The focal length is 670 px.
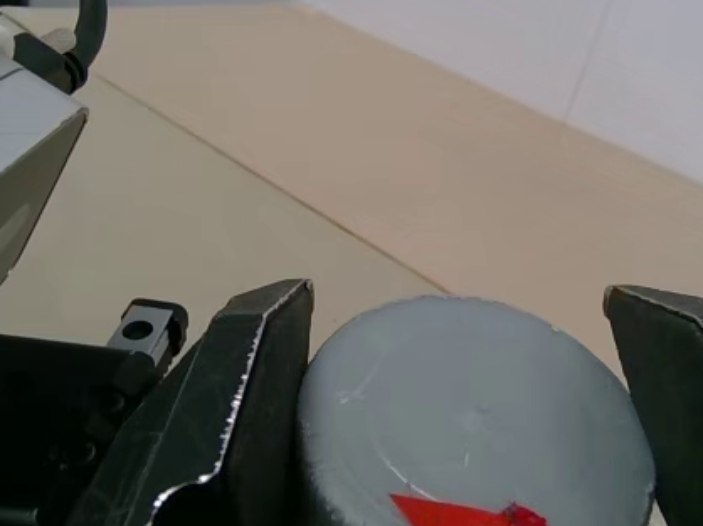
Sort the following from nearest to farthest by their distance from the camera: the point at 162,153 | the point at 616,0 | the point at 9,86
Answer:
the point at 9,86 < the point at 162,153 < the point at 616,0

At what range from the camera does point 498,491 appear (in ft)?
0.236

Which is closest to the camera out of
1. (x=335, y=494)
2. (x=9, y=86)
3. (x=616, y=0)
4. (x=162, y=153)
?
(x=335, y=494)

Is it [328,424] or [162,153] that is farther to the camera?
[162,153]

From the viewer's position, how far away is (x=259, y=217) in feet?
1.339

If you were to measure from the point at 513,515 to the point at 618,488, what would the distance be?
0.014 meters

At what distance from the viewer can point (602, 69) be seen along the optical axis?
678mm

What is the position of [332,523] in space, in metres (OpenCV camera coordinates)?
(-0.002, 0.027, 0.071)

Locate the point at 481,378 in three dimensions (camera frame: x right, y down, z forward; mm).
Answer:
(17, 15, 84)

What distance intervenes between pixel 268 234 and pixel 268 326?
31.8 centimetres

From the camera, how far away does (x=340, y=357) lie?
0.285 ft

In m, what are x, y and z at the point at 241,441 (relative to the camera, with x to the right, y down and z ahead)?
(-0.010, 0.016, 0.062)

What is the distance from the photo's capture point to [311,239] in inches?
15.75

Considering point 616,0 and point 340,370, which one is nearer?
point 340,370

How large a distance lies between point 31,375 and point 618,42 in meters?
0.678

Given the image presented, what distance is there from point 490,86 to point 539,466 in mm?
739

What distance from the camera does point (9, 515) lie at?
0.363 ft

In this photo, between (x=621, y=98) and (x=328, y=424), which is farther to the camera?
(x=621, y=98)

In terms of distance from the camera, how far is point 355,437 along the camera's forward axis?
77 millimetres

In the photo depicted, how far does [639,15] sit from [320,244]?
46.3cm

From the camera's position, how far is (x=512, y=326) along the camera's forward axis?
3.57 inches

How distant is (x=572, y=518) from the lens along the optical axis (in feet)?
0.231
